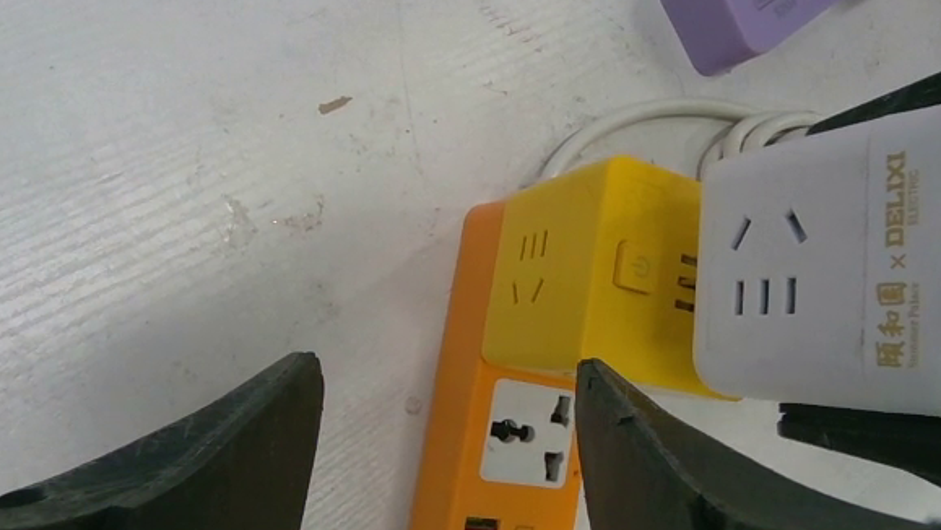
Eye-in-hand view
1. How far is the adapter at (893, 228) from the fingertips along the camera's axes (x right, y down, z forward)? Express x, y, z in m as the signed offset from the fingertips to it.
(0.081, -0.028, -0.024)
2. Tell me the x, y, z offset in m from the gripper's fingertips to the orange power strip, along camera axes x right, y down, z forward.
(0.012, 0.061, 0.083)
